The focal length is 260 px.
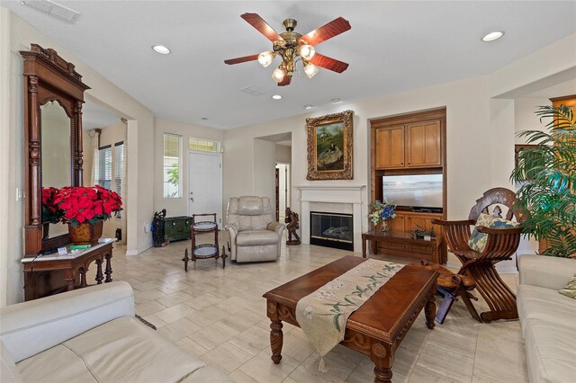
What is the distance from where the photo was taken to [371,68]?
3422 millimetres

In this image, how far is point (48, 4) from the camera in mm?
2141

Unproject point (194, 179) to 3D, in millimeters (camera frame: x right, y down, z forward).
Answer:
(-2377, -310, 6543)

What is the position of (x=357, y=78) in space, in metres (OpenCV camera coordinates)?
(1.02, -1.64, 3.73)

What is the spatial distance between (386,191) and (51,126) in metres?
4.78

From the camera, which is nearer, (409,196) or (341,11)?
(341,11)

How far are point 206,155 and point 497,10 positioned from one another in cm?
609

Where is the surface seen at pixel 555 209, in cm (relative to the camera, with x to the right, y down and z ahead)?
(227, 15, 217)

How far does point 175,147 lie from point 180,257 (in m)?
2.92

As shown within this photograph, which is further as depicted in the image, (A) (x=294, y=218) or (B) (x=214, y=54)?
(A) (x=294, y=218)

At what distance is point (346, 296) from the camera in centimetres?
176

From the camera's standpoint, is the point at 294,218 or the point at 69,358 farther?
the point at 294,218

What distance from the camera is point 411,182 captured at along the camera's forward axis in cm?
455

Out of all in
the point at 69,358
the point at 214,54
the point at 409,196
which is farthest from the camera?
the point at 409,196

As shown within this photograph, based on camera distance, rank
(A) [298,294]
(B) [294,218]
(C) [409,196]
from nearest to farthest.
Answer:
(A) [298,294]
(C) [409,196]
(B) [294,218]

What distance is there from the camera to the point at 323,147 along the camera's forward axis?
5238 millimetres

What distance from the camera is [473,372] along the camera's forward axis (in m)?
1.70

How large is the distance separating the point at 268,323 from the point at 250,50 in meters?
2.89

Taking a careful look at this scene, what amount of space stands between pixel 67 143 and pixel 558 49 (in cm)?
515

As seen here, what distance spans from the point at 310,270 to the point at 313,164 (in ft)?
7.66

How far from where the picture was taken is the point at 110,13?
2.27m

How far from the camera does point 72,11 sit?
7.36 feet

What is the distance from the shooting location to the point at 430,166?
4.31 metres
